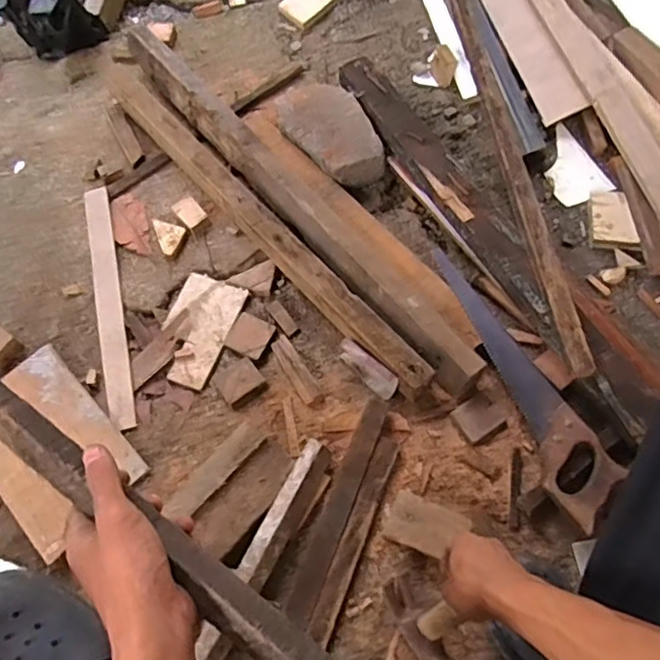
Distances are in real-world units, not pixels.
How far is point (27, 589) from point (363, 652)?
393 mm

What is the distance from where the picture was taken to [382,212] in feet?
3.348

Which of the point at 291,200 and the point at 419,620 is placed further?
the point at 291,200

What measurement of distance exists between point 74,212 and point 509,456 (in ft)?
2.635

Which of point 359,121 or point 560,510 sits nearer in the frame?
point 560,510

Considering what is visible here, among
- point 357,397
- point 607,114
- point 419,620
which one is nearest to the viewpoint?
point 419,620

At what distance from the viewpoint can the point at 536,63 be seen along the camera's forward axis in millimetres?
1066

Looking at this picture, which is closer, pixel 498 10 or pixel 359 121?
pixel 359 121

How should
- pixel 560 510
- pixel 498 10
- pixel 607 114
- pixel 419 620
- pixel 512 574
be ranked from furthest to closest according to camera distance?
pixel 498 10 → pixel 607 114 → pixel 560 510 → pixel 419 620 → pixel 512 574

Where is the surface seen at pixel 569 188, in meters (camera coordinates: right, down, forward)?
(0.392, -0.232, 0.995)

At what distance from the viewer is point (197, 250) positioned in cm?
99.4

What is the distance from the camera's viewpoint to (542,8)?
1072 millimetres

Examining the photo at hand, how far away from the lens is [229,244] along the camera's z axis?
39.07 inches

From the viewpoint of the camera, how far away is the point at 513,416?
83.9 centimetres

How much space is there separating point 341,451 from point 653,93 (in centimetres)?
78.4

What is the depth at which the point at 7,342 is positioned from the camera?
0.909 m

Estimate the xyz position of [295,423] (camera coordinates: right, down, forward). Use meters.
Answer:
(-0.049, 0.133, 0.860)

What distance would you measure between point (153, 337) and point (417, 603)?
0.531m

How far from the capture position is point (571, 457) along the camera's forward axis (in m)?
0.776

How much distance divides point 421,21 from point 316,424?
0.836 metres

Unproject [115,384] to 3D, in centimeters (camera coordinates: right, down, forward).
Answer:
(-31.8, 8.1, 90.0)

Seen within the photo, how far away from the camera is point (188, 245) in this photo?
3.279ft

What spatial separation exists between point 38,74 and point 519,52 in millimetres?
920
